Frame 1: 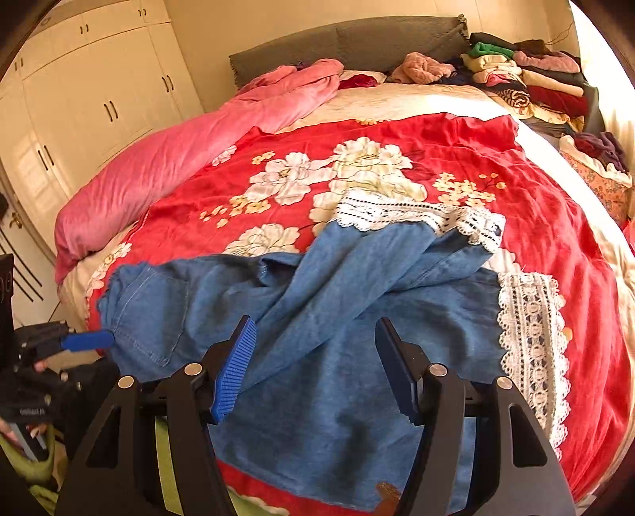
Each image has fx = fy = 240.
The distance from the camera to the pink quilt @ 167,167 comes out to 56cm.
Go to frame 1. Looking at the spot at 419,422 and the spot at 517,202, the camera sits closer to the spot at 419,422.
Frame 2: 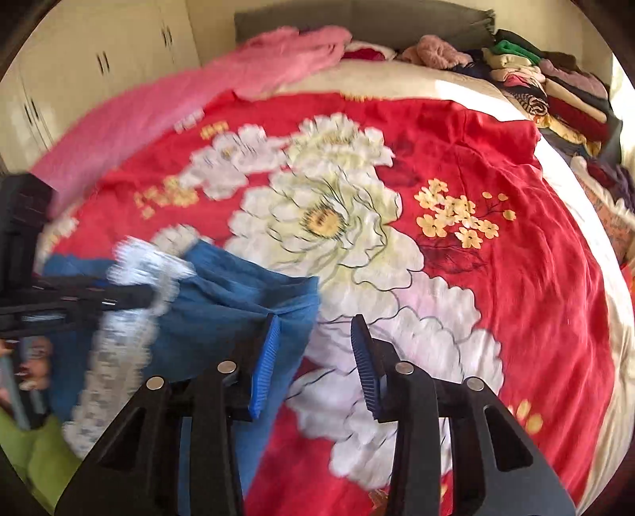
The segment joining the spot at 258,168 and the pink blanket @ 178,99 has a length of 47cm.
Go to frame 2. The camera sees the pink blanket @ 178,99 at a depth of 46cm.
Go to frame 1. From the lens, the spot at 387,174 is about 35cm away.
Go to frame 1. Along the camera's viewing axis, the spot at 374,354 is 17cm out.
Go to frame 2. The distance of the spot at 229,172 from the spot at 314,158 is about 10cm.
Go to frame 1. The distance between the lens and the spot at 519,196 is 24cm.
